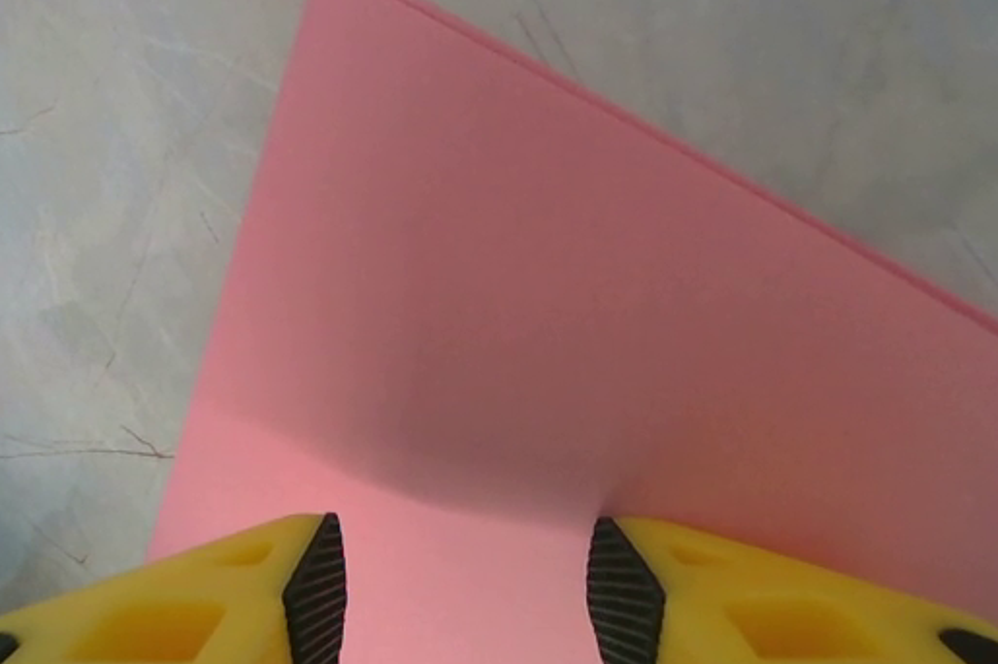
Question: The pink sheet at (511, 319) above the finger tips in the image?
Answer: Yes.

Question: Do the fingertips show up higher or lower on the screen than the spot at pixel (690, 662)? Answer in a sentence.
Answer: The fingertips are higher in the photo.

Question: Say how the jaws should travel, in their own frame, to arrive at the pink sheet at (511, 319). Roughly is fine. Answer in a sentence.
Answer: The end effector reaches the pink sheet with its fingertips after moving 0 centimetres right, 3 centimetres up and 1 centimetre forward.

